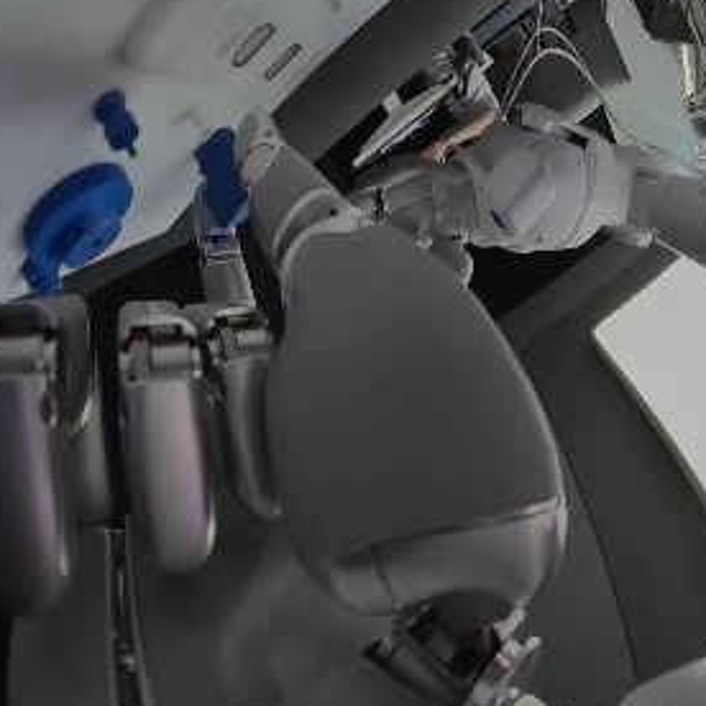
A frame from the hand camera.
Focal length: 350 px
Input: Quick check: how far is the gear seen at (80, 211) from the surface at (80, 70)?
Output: ~63 millimeters
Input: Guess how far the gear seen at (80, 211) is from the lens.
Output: Its depth is about 116 millimeters.
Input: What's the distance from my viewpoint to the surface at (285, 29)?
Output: I'd estimate 128 millimeters.
